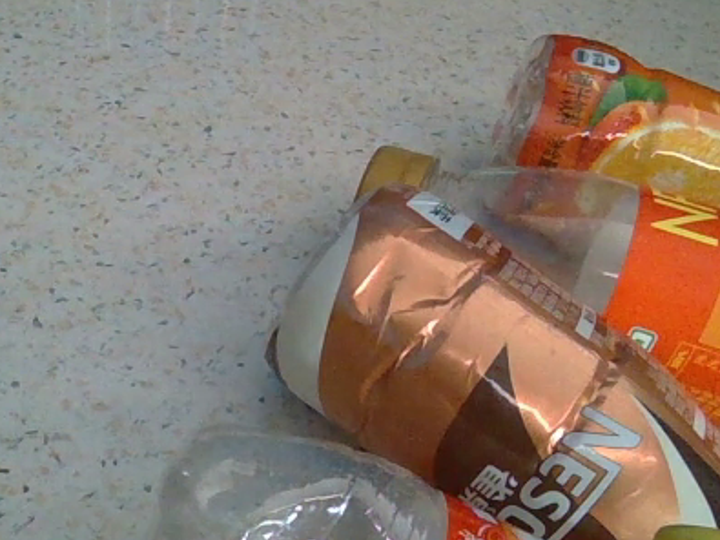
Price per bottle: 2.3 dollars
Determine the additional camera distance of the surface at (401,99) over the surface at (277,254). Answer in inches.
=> 3.3 inches.
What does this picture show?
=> It shows a close-up of plastic drink bottles lying together on a light speckled surface.
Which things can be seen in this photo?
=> Several plastic bottles with orange, copper and red labels on a pale speckled surface.
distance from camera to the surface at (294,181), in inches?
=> 10.3 inches.
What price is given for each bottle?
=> 2.3 dollars
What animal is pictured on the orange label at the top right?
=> No animal; it shows orange fruit.
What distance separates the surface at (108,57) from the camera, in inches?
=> 11.4 inches.
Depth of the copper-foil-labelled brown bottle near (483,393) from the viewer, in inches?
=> 5.7 inches.
